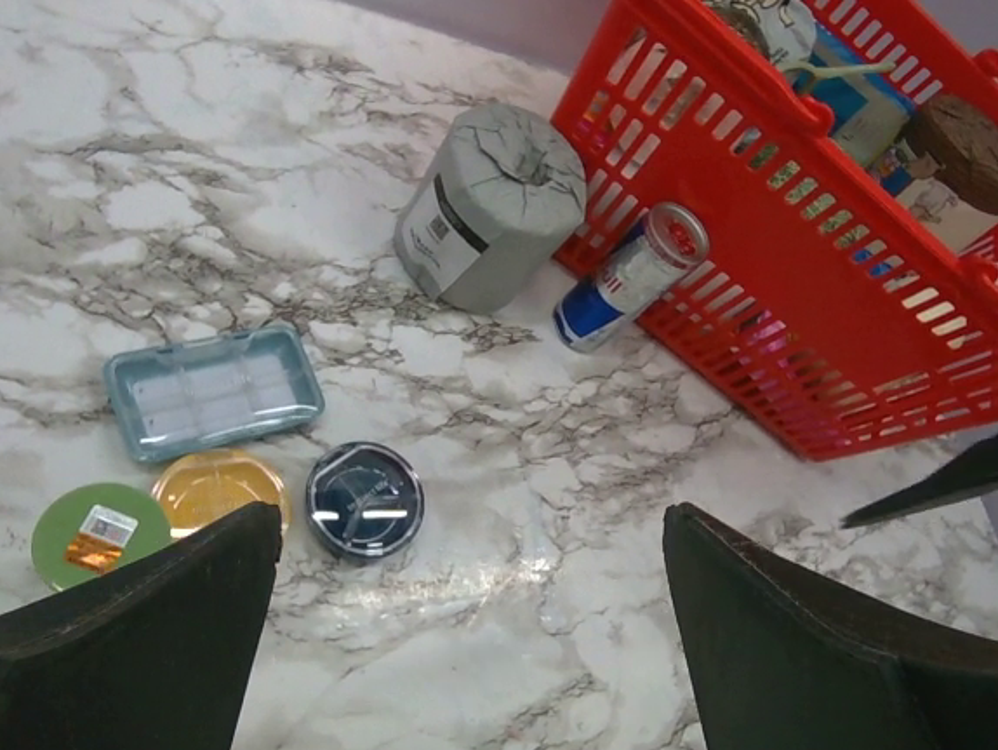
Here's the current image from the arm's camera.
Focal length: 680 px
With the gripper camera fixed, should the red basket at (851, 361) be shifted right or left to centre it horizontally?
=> Left
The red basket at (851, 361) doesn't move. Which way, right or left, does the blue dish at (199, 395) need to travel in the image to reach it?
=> Right
